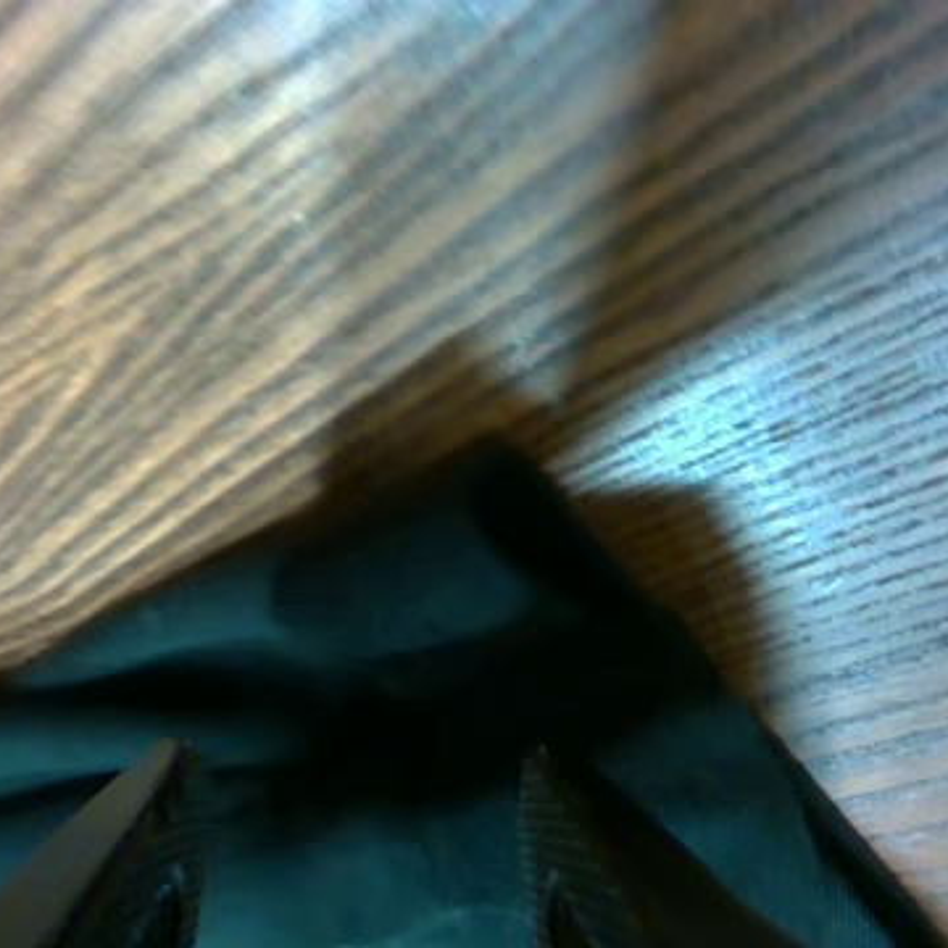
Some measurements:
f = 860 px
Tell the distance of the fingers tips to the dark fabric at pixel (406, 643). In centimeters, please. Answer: Roughly 3 cm.
